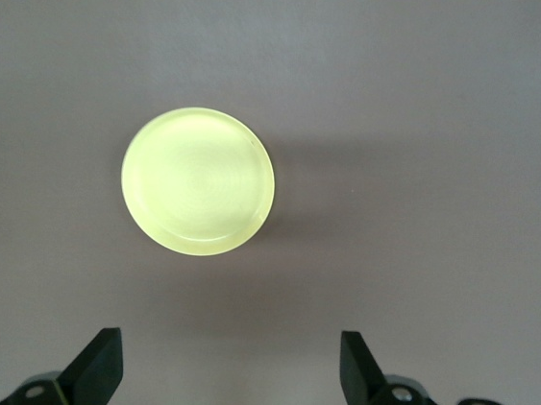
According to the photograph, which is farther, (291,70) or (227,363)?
(227,363)

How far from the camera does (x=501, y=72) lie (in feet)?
1.435

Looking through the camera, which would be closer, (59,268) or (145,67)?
(145,67)

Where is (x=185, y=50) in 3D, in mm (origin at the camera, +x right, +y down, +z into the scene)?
(-96, -174, 420)

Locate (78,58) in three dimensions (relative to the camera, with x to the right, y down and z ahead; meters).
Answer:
(-0.221, -0.166, 0.418)

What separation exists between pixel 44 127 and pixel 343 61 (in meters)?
0.364

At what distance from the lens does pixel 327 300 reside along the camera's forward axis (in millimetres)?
520

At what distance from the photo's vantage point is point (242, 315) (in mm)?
523

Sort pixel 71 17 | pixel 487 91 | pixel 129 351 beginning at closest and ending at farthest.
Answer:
pixel 71 17
pixel 487 91
pixel 129 351

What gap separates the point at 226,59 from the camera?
1.392 feet

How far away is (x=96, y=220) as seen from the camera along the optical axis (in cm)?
47.6

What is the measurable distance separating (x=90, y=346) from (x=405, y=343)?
513 mm

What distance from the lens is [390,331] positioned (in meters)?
0.537

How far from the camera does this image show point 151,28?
0.412 meters

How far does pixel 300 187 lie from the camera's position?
472 millimetres

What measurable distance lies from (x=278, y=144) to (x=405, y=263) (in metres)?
0.237

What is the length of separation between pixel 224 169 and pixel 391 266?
259 mm

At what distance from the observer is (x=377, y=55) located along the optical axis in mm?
428

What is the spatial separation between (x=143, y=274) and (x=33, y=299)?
16.4 centimetres

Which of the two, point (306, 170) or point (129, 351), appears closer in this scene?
point (306, 170)

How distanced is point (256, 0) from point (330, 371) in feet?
1.673

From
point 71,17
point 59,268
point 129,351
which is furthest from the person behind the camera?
point 129,351

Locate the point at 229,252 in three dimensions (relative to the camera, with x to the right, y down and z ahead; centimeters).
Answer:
(-5.5, 6.7, 49.5)
